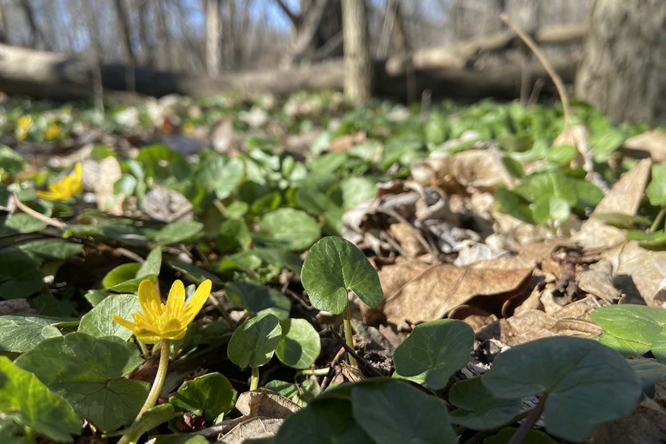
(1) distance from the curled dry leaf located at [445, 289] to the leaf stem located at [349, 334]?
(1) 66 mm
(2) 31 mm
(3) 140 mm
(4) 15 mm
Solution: 1
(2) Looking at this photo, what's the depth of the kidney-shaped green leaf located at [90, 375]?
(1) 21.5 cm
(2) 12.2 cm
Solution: 1
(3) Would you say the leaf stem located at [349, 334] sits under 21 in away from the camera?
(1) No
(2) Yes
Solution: 2
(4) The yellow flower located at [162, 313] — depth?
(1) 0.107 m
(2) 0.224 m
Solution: 2
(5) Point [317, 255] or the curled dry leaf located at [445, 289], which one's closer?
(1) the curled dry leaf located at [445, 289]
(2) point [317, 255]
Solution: 2
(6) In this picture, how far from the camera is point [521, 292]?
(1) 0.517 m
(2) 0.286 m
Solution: 2
